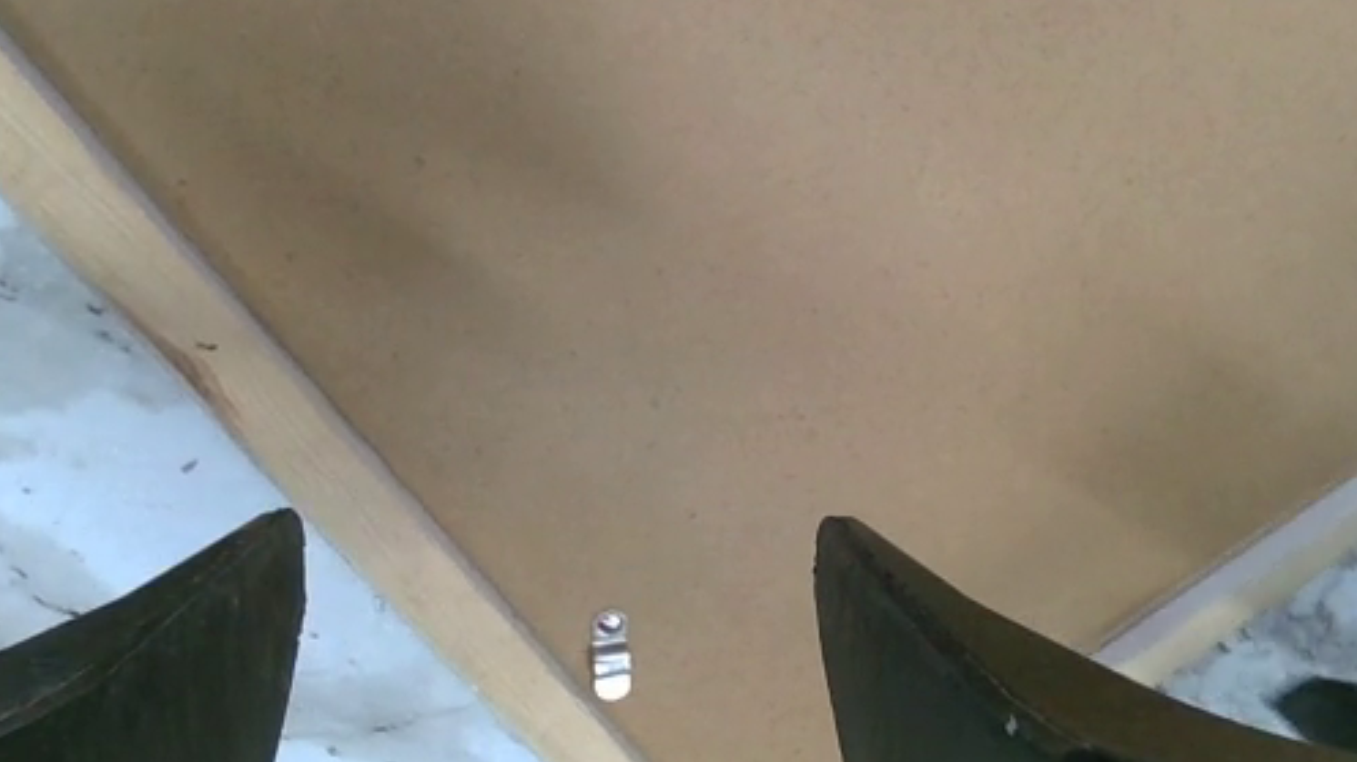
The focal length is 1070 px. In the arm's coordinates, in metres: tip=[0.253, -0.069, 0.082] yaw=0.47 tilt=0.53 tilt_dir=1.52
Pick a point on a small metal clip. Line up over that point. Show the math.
Small metal clip: at (612, 665)
Going straight down, the gripper lands at: (479, 375)
Gap right in the picture ≈ 0.026 m
Gap up in the picture ≈ -0.074 m
Picture right, in the arm's axes = (cos(yaw), sin(yaw)) = (cos(0.47), sin(0.47)) = (0.892, 0.453)
Picture up, in the arm's axes = (-sin(yaw), cos(yaw)) = (-0.453, 0.892)
Move = gap right × picture right + gap up × picture up = 0.026 × (0.892, 0.453) + (-0.074) × (-0.453, 0.892) = (0.057, -0.054) m
Goal = tip + move = (0.253, -0.069) + (0.057, -0.054) = (0.310, -0.123) m
Distance to move = √(0.057² + (-0.054)²) = 0.079 m
Lined up already (within 0.02 m)? 0.079 ≥ 0.02, so no
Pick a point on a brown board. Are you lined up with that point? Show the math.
Brown board: at (727, 143)
Going straight down, the gripper lands at: (479, 375)
Gap right in the picture ≈ 0.050 m
Gap up in the picture ≈ 0.041 m
Picture right, in the arm's axes = (cos(yaw), sin(yaw)) = (cos(0.47), sin(0.47)) = (0.892, 0.453)
Picture up, in the arm's axes = (-sin(yaw), cos(yaw)) = (-0.453, 0.892)
Move = gap right × picture right + gap up × picture up = 0.050 × (0.892, 0.453) + 0.041 × (-0.453, 0.892) = (0.026, 0.059) m
Goal = tip + move = (0.253, -0.069) + (0.026, 0.059) = (0.279, -0.010) m
Distance to move = √(0.026² + 0.059²) = 0.064 m
Lined up (within 0.02 m)? 0.064 ≥ 0.02, so no
